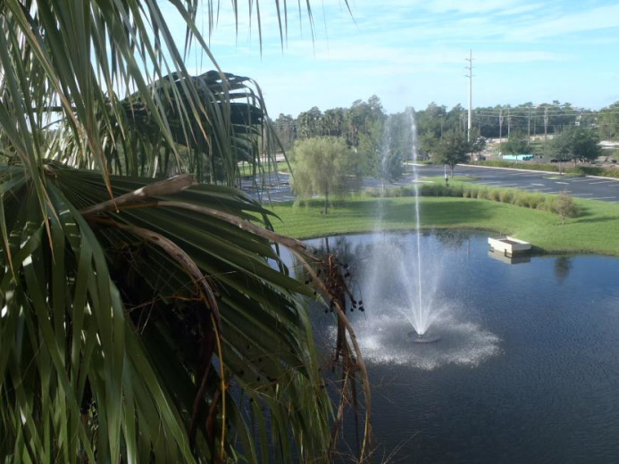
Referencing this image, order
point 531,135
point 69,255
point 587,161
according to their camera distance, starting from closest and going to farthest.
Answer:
point 69,255 → point 587,161 → point 531,135

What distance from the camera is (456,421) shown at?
894cm

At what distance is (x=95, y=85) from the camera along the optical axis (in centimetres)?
92

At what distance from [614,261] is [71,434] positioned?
67.9ft

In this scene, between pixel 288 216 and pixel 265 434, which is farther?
pixel 288 216

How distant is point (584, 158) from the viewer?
4394 centimetres

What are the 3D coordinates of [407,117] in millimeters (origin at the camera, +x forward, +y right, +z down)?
(26640, 4086, -4779)

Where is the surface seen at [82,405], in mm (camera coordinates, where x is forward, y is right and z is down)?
(1189, -427, 327)

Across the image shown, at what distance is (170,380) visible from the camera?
132cm

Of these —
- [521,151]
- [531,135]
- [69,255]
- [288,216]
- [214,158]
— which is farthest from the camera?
[531,135]

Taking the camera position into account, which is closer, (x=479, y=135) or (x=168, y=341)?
(x=168, y=341)

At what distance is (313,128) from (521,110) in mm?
31980

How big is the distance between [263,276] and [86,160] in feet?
4.39

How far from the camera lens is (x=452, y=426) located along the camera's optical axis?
880 cm

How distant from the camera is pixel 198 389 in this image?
1.20m

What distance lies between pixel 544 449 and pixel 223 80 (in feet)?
27.2

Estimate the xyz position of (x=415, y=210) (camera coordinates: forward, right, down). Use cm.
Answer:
(3016, 500, -103)

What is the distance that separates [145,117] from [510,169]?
5013 centimetres

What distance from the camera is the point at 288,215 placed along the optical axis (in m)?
28.7

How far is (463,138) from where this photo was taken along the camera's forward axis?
41.8 meters

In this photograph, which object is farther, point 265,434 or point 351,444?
point 351,444

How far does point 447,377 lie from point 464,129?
2513 inches

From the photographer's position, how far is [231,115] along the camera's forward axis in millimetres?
3107
